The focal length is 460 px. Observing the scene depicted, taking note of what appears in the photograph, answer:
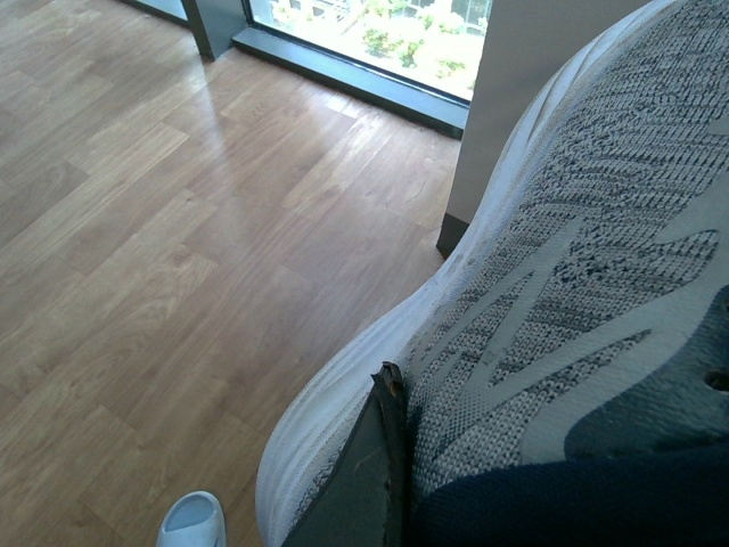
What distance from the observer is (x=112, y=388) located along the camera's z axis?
57.8 cm

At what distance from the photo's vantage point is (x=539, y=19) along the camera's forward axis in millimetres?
109

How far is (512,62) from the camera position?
0.128 m

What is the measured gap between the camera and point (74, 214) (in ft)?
2.471

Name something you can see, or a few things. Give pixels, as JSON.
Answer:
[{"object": "wooden floor", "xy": [138, 228]}]
